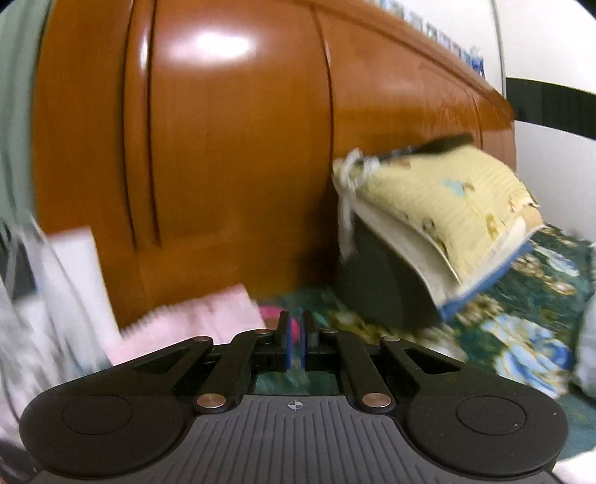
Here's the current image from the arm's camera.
Of the spot at pixel (219,375) and the spot at pixel (87,136), which one is farther from the camera?
As for the spot at pixel (87,136) and the spot at pixel (219,375), the farther away is the spot at pixel (87,136).
How far is the spot at pixel (292,233) from me, looking through this camera?
The camera sees the spot at pixel (292,233) at a depth of 16.3 inches.
I want to know how far the spot at pixel (311,378) is from the camera.
The spot at pixel (311,378) appears at a camera distance of 11.3 inches.
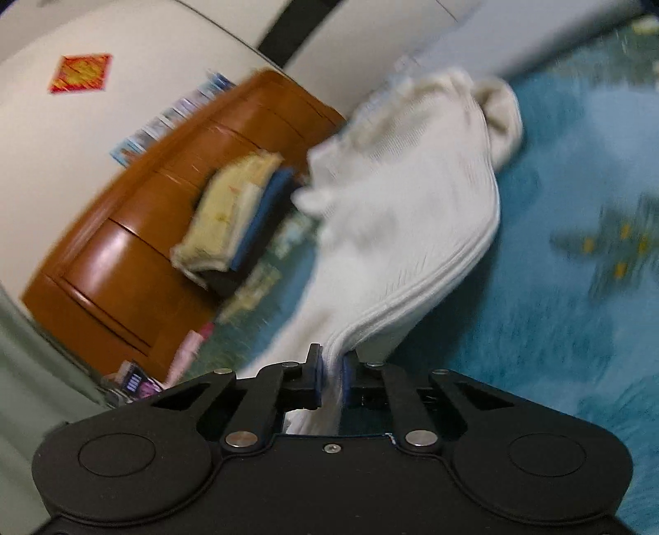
Of the spot at pixel (334,252) and the spot at pixel (385,17), which one is farther from the camera?
As for the spot at pixel (385,17) and the spot at pixel (334,252), the farther away is the spot at pixel (385,17).
How far is the spot at pixel (506,142) from me, looking through this camera?
The camera sees the spot at pixel (506,142) at a depth of 9.2 inches.
I want to know how far the spot at pixel (300,203) is from the camera.
The spot at pixel (300,203) appears at a camera distance of 21.6 inches.
